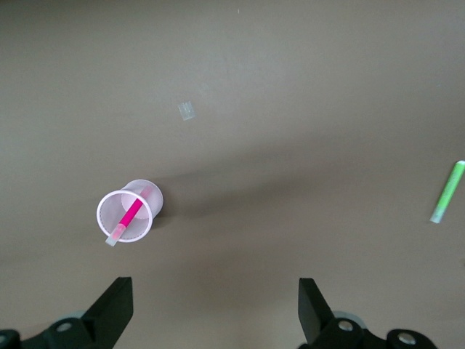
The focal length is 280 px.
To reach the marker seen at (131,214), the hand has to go left.
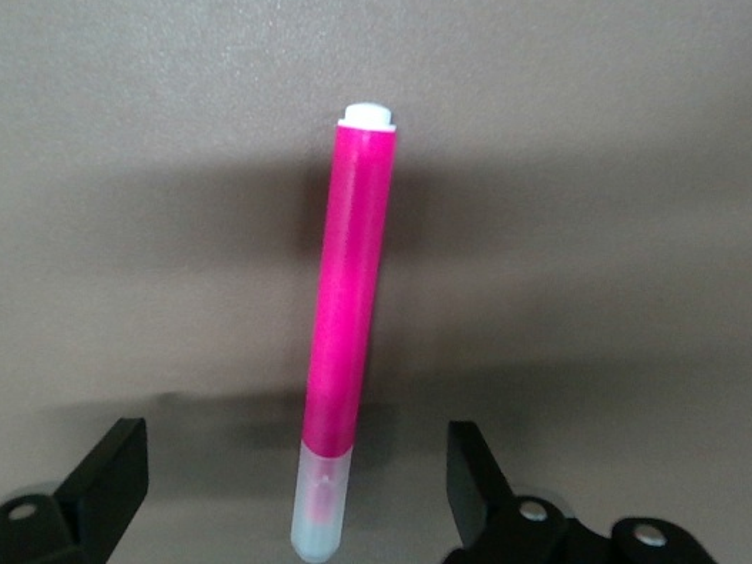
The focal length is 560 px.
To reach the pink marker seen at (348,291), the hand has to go right.
